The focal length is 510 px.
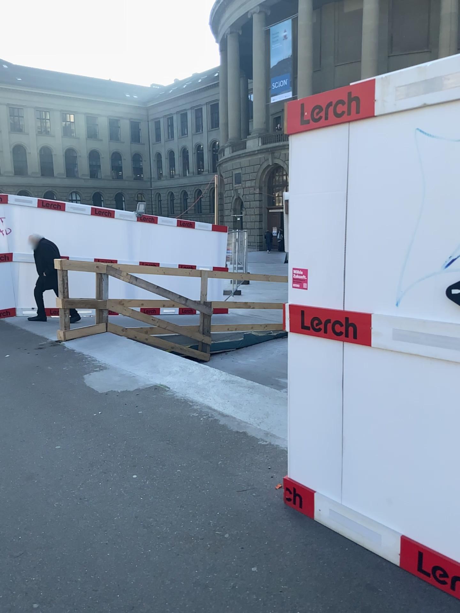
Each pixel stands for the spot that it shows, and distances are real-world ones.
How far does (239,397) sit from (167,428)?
2.69ft

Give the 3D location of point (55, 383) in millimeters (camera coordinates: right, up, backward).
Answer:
(-1660, -796, -4840)

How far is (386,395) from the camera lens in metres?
2.23

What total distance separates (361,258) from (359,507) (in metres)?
1.18

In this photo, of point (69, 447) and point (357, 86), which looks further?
point (69, 447)

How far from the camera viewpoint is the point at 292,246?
257 centimetres

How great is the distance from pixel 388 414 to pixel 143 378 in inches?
122

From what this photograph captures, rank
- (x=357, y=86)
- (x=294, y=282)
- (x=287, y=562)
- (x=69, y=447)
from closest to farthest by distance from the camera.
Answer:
(x=357, y=86) → (x=287, y=562) → (x=294, y=282) → (x=69, y=447)

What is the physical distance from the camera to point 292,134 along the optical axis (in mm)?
2473

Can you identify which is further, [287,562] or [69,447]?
[69,447]

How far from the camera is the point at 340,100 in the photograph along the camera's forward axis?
2.24 meters

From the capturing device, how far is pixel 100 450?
3.46 metres

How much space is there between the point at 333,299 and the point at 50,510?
1.91m

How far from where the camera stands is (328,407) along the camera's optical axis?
8.23 feet

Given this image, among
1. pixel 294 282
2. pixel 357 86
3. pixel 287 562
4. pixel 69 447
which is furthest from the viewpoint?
pixel 69 447

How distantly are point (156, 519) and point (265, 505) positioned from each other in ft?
1.95

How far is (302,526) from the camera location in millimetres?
2561

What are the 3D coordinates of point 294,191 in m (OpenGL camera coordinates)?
(0.32, 0.53, -2.49)

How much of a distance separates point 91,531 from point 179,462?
0.81 m

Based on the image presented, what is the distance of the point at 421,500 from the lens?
2.15 metres

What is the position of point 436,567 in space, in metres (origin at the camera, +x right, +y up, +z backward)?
(0.86, -1.11, -2.11)

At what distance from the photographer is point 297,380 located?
266 cm
